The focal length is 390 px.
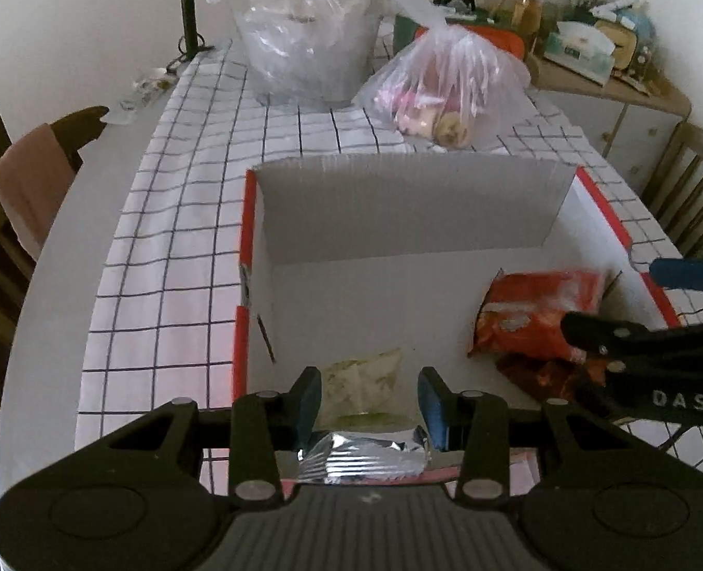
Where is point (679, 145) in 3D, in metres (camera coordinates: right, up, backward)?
(0.886, 0.384, -0.719)

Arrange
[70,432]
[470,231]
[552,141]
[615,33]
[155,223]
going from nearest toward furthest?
[70,432], [470,231], [155,223], [552,141], [615,33]

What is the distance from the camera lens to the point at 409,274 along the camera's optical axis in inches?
13.43

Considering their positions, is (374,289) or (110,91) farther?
(110,91)

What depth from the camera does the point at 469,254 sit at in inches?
14.06

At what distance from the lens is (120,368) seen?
276 mm

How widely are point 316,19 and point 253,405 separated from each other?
51.5 cm

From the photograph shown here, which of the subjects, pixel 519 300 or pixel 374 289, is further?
pixel 374 289

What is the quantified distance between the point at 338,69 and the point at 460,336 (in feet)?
1.289

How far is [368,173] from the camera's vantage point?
282mm

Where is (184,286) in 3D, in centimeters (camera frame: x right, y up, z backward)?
(-15.1, -0.1, -32.8)

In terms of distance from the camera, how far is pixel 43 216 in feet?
1.711

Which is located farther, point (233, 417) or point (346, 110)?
point (346, 110)

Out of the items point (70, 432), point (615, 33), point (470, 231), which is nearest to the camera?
point (70, 432)

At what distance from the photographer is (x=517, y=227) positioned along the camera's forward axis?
1.112 ft

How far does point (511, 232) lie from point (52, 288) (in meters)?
0.474

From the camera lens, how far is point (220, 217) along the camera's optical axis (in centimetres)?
38.3

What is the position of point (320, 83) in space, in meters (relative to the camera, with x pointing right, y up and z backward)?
(-0.045, 0.282, -0.488)

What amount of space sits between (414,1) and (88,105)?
838mm

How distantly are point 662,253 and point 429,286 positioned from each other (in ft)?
1.080

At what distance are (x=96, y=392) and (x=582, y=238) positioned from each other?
433 mm

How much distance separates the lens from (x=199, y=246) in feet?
1.174

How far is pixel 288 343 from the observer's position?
0.299 metres
